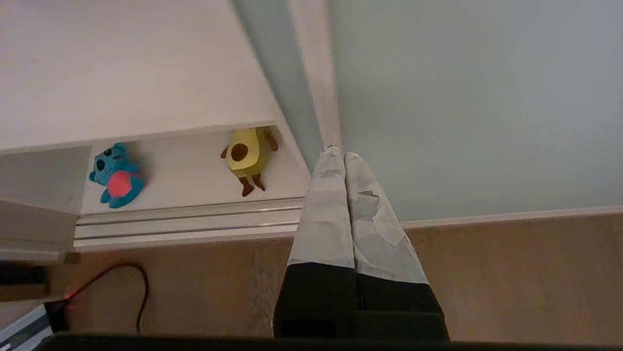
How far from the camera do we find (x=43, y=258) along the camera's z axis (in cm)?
91.8

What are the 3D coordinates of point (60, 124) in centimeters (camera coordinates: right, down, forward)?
(-39.6, -8.5, 48.3)

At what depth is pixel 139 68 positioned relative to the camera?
0.502 meters

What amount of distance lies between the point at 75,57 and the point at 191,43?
0.681 feet

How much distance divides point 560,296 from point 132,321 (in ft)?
3.980

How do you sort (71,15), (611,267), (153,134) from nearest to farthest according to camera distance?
1. (153,134)
2. (71,15)
3. (611,267)

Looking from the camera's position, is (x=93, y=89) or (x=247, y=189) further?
(x=247, y=189)

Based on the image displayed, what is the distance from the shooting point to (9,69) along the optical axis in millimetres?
535

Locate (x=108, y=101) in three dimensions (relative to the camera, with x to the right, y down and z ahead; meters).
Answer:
(-0.321, -0.121, 0.486)

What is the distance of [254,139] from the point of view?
85.7 cm

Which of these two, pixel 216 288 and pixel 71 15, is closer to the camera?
pixel 71 15

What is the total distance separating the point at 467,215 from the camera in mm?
842

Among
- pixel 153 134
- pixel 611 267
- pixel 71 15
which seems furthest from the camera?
pixel 611 267

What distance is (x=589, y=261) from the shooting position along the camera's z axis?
0.853 metres

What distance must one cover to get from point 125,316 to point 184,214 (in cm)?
35.2

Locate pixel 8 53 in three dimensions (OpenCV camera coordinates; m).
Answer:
(-0.539, -0.220, 0.547)

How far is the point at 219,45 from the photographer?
499 mm

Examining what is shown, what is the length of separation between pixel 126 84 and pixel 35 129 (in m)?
0.158

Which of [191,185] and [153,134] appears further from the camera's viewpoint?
[191,185]

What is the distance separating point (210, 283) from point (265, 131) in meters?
0.479

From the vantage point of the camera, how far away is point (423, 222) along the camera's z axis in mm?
873

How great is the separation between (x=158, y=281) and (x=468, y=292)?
905 mm

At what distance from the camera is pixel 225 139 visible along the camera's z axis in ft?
3.161
